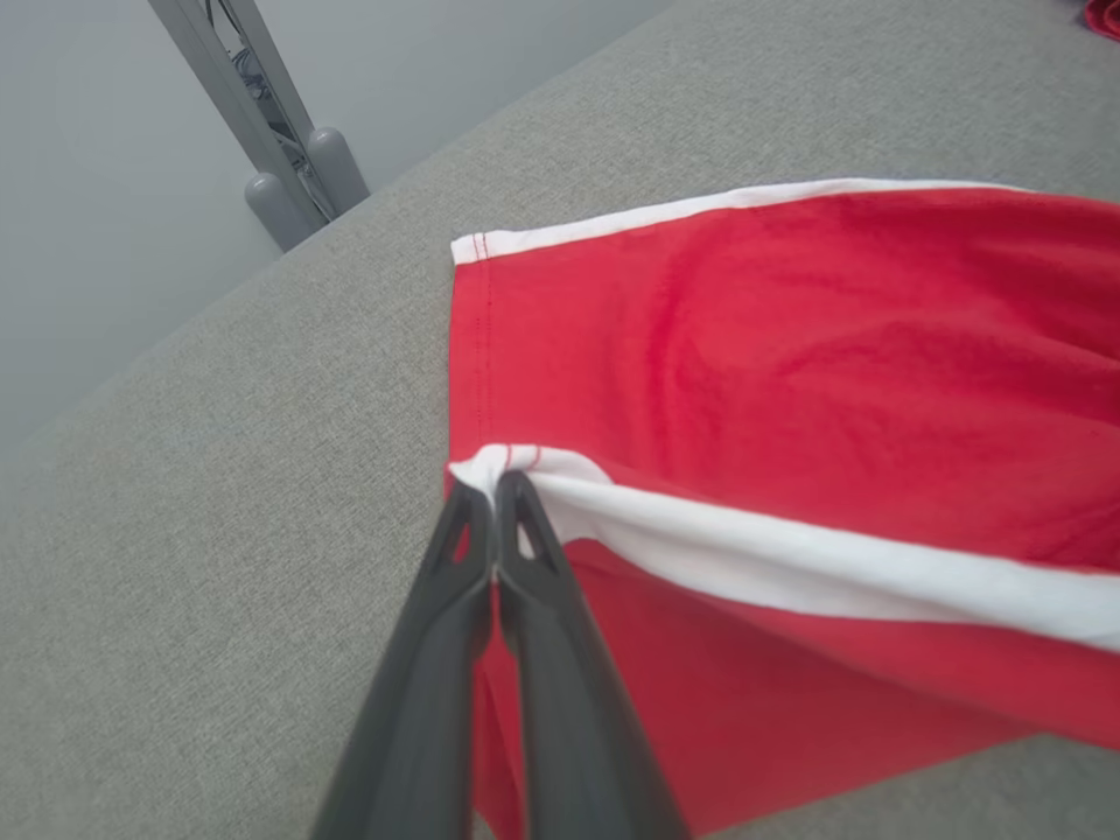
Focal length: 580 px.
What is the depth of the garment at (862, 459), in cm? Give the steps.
Physical span ≈ 22.0 cm
Edges: (828, 181), (902, 771)
Span in pixels = √((902 − 828)² + (771 − 181)²) = 595 px
Depth = focal length × physical span / span in pixels = 580 × 22.0 / 595 = 21.4 cm
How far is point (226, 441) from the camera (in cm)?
26.3
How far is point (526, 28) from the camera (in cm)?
59.2
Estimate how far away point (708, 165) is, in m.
0.278
